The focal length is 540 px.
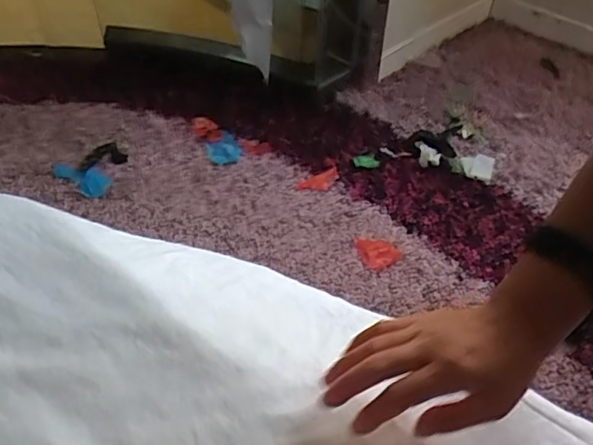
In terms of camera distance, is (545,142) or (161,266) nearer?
(161,266)

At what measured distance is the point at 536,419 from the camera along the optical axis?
0.437 meters

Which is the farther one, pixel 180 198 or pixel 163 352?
pixel 180 198

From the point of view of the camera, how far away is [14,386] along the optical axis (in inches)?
15.99

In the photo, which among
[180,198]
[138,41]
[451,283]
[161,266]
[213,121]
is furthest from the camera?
[138,41]

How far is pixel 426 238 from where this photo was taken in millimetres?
1234

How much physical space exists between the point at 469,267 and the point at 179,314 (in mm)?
868

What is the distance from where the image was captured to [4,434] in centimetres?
37.8

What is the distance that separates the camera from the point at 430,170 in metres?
1.382

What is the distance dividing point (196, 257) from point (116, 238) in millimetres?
82

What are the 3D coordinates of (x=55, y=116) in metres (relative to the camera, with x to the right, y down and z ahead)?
(-0.671, -0.297, 1.492)

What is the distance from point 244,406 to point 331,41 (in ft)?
4.189

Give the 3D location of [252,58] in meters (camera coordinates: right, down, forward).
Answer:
(-0.133, -0.490, 1.620)

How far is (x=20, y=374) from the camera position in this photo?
1.355ft

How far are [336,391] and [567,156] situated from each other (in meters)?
1.395

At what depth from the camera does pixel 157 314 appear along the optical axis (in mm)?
451

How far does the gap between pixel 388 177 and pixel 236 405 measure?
103.7cm

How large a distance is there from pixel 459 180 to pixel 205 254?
37.16 inches

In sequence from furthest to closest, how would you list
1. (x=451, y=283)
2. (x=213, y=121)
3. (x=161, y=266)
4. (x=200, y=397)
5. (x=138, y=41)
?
(x=138, y=41)
(x=213, y=121)
(x=451, y=283)
(x=161, y=266)
(x=200, y=397)

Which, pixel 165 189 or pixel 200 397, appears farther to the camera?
pixel 165 189

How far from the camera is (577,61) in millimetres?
1782

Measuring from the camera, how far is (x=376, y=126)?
1524 millimetres

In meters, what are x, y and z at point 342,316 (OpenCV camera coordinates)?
(0.042, 0.086, 0.499)
